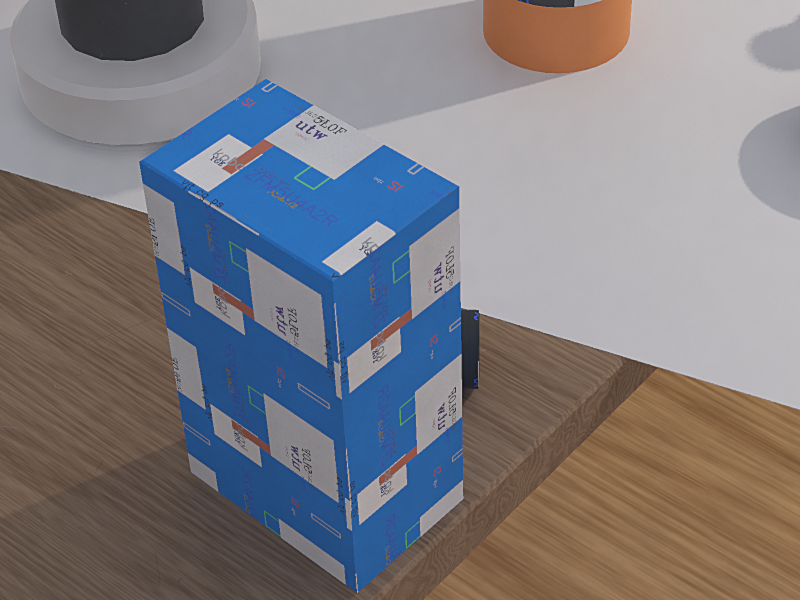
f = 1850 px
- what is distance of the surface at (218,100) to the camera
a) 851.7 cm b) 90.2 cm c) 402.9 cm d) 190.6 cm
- b)
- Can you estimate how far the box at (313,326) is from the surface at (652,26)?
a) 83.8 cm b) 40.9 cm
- b)
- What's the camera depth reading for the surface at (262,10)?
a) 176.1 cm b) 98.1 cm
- b)
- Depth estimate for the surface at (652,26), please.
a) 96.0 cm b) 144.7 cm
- a)
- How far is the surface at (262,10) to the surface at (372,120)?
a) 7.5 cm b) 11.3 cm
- b)
